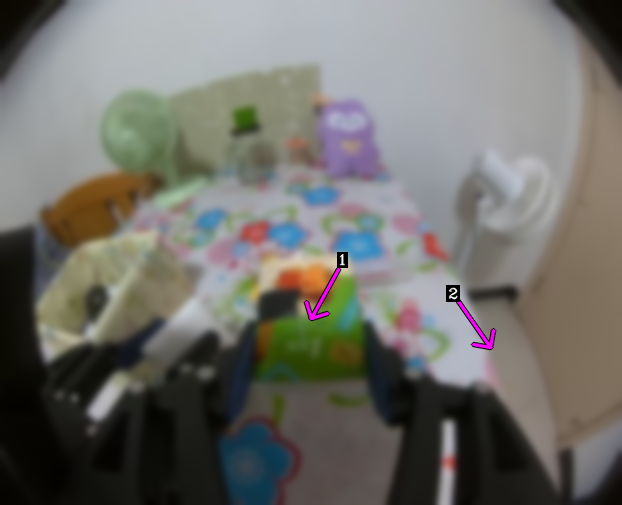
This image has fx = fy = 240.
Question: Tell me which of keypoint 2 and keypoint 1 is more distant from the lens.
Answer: Keypoint 2

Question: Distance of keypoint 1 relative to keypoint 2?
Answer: 121.4 centimetres

